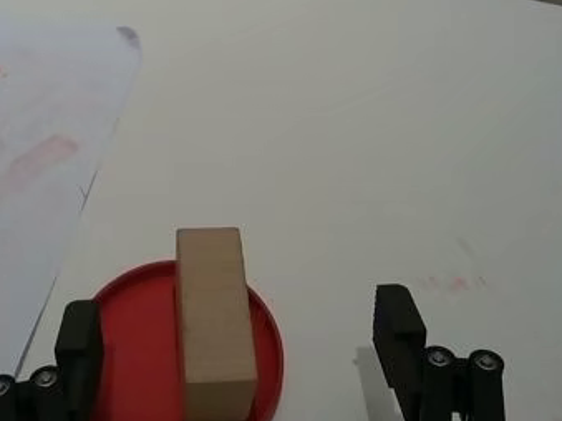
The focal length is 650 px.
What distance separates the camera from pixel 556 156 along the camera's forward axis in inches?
11.03

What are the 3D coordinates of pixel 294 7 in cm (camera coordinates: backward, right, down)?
(-30.9, 0.6, -9.8)

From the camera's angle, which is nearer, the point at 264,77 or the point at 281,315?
the point at 281,315

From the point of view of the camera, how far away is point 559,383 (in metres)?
0.223

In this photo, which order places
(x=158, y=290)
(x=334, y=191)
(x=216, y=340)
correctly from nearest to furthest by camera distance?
(x=216, y=340) < (x=158, y=290) < (x=334, y=191)

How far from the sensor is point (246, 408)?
0.176 meters

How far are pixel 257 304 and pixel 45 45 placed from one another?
0.152m

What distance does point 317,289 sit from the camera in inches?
8.97

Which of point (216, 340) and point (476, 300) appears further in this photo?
point (476, 300)

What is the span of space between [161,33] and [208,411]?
0.178m

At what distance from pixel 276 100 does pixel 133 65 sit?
6.4 cm

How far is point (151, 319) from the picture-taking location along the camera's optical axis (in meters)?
0.199

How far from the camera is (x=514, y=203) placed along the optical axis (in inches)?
10.37

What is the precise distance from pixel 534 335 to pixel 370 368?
6.0cm

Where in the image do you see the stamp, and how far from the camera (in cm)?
(218,319), 17.1 cm

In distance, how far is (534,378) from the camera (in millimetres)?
223

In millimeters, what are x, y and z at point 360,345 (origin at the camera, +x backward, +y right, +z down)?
(-219, 25, 43)

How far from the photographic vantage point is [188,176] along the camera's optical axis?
246 millimetres
